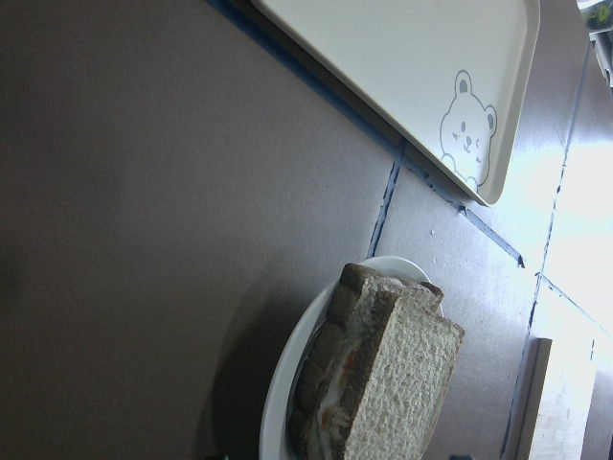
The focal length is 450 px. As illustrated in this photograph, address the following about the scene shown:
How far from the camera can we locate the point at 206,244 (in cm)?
24.7

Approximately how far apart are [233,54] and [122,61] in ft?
0.210

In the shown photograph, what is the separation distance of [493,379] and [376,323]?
0.362 metres

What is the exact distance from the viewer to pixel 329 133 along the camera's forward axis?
1.007 ft

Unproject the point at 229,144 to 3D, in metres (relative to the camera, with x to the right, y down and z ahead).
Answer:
(-0.044, -0.050, 0.252)

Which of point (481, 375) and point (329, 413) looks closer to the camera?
point (329, 413)

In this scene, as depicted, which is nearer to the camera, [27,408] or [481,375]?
[27,408]

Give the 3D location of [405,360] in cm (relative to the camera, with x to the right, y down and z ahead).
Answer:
(6.2, 8.1, 28.1)

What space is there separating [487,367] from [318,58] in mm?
419

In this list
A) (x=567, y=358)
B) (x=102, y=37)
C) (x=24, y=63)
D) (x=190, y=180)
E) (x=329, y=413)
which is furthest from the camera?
(x=567, y=358)

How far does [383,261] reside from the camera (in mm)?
308

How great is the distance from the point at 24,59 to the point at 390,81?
250 mm

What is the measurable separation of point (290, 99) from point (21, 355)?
0.198 meters

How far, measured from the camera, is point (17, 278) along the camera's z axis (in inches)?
7.29

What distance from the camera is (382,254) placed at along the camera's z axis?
36.2cm

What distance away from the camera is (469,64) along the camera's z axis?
1.427 ft

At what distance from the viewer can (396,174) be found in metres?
0.365

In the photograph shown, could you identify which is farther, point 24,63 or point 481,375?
point 481,375

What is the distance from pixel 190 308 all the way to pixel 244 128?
0.348 ft

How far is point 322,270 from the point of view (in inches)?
12.35

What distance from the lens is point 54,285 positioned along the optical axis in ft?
0.640

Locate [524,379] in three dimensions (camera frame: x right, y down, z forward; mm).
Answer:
(305, 206, 625)

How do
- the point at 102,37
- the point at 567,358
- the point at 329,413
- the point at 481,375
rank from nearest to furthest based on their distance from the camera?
the point at 102,37 → the point at 329,413 → the point at 481,375 → the point at 567,358
